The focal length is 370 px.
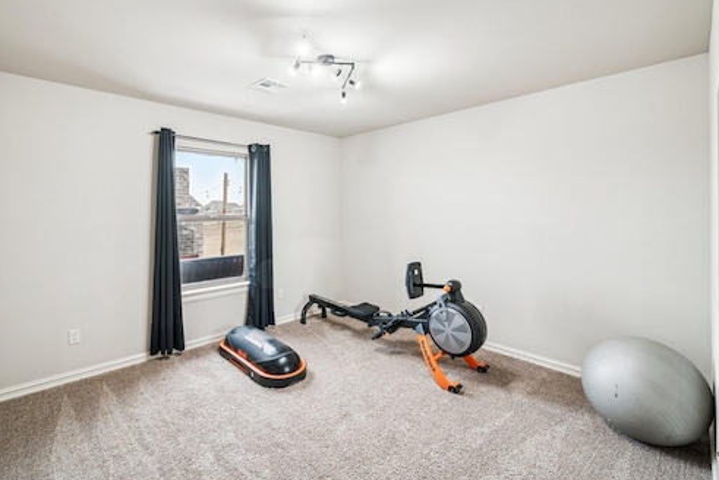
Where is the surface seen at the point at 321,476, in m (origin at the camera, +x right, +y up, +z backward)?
(-0.21, -1.25, -2.08)

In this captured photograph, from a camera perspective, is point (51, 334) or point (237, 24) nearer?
point (237, 24)

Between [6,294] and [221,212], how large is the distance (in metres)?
1.94

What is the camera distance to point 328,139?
16.5 feet

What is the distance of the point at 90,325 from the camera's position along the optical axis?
10.2ft

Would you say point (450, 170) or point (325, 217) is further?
point (325, 217)

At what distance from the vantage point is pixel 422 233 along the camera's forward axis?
14.2 feet

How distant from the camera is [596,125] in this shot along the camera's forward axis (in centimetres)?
308

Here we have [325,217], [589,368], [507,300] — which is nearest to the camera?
[589,368]

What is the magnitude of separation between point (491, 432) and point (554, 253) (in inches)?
65.4

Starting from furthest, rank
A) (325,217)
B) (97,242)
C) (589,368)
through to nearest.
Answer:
(325,217) > (97,242) > (589,368)

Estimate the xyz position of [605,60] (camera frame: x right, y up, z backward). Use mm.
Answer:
(1736, 1282, -2678)

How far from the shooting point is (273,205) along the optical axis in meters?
4.45

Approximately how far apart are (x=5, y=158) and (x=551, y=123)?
4.40 m

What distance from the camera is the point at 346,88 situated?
312cm

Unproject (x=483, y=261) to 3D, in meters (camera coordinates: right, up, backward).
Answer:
(1.23, -0.20, -3.84)

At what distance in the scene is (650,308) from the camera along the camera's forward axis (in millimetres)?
2951

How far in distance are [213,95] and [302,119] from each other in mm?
1123

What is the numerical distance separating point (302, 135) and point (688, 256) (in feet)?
12.7

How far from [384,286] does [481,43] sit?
3.12 meters

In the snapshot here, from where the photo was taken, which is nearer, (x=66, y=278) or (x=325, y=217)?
(x=66, y=278)

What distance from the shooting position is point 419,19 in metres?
2.01

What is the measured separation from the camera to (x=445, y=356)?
11.9ft
